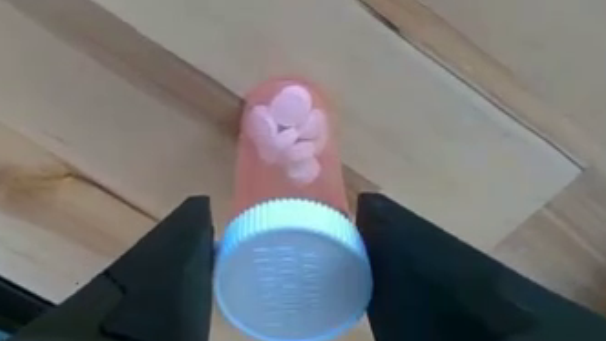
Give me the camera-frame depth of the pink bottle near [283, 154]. ~11.2 cm
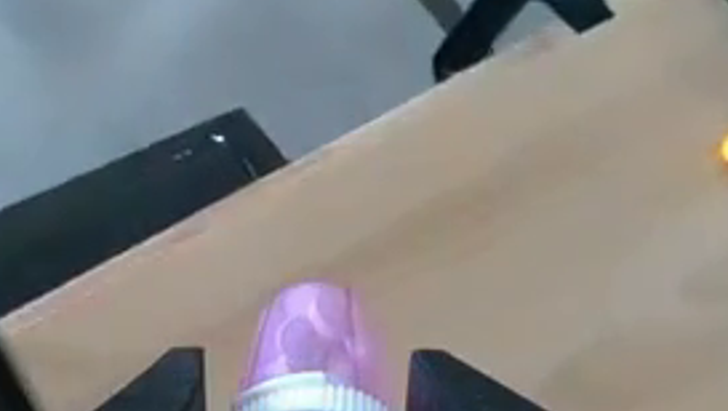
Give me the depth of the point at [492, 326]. ~34.7 cm
